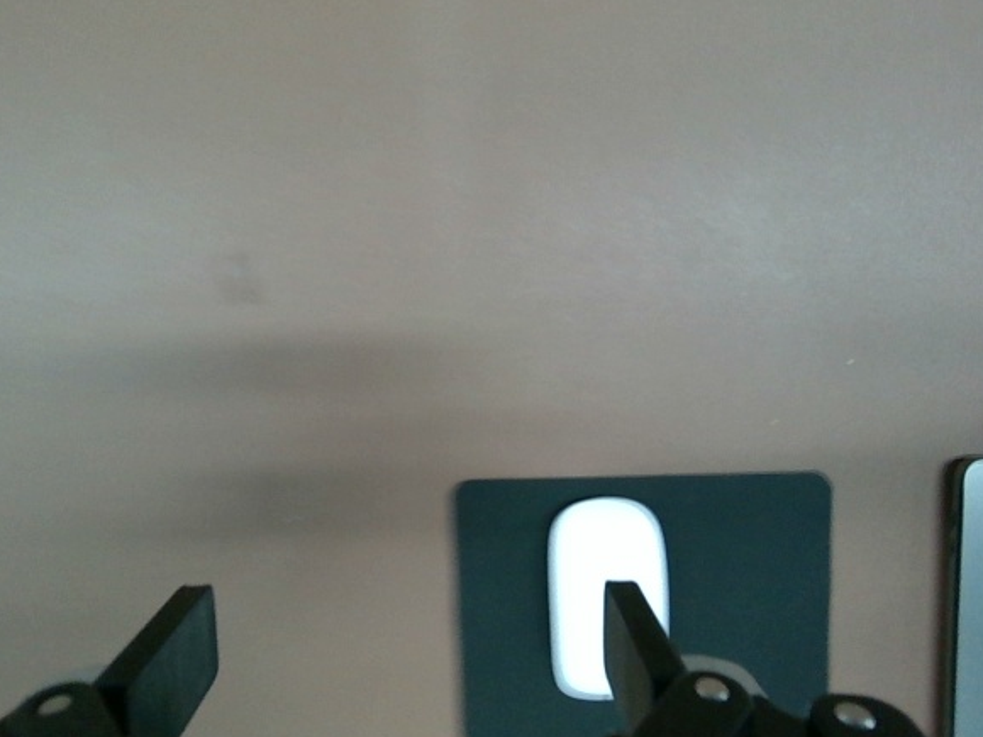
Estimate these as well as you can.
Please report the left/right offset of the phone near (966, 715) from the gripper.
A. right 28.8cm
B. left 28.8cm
A
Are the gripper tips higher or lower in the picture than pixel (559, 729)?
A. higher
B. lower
A
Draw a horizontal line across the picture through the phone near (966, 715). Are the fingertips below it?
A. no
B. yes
A
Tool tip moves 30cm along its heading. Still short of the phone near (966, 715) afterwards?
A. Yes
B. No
B
